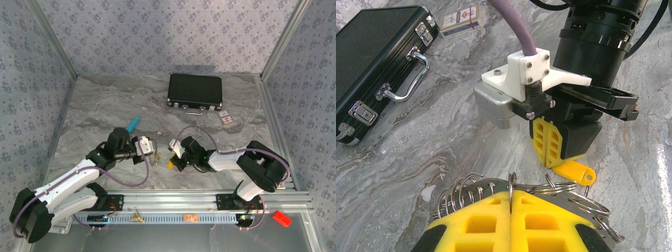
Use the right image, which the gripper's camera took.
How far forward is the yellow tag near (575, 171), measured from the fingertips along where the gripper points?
10.9 centimeters
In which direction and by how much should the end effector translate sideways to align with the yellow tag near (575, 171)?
right: 7.0 centimeters
